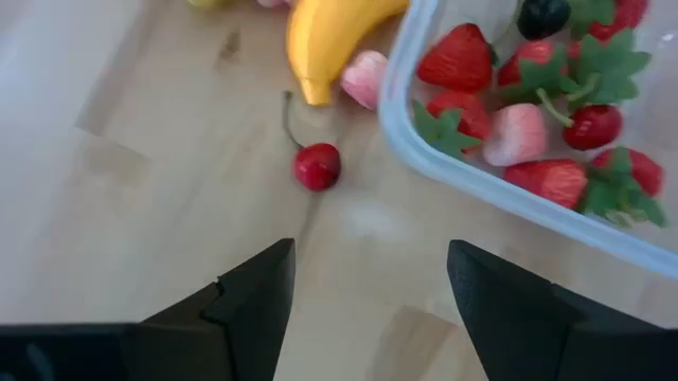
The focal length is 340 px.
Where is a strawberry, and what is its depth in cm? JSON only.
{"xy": [456, 65], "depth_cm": 15.7}
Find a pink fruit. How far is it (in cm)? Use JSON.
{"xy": [516, 142], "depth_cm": 15.8}
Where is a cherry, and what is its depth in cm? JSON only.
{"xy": [316, 159], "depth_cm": 15.8}
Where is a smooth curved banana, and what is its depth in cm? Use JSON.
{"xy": [331, 22], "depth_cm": 15.3}
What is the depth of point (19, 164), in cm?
15.7
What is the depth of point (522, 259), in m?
0.183
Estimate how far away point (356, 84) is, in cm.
16.1
